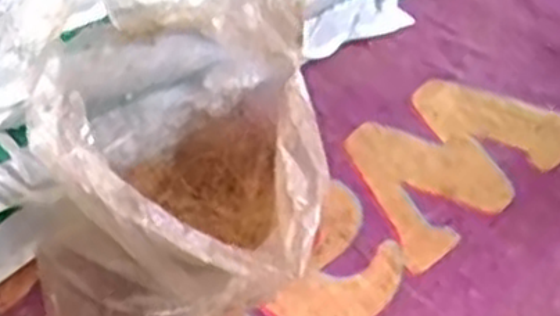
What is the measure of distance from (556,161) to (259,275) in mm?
539

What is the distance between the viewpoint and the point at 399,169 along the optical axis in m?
1.045

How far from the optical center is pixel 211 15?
2.295 ft

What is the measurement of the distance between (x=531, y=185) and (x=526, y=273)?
0.115 metres

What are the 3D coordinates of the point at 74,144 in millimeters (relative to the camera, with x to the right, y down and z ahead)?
(-144, -10, 657)

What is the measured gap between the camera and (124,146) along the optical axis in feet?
3.102

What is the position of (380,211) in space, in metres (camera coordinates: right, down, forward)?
(0.099, 0.054, 0.978)

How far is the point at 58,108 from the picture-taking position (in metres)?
0.648

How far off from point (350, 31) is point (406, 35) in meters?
0.078

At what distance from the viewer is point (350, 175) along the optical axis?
1.035 metres

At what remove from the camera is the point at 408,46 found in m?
1.175

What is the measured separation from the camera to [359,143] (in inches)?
41.64

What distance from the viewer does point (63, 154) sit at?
63.7 cm

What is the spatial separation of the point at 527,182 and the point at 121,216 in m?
0.534

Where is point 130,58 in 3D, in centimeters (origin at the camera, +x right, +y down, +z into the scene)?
(-12.7, -8.5, 80.4)

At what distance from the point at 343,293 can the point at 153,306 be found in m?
0.216

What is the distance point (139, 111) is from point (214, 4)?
0.273m

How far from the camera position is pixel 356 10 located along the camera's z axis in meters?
1.159
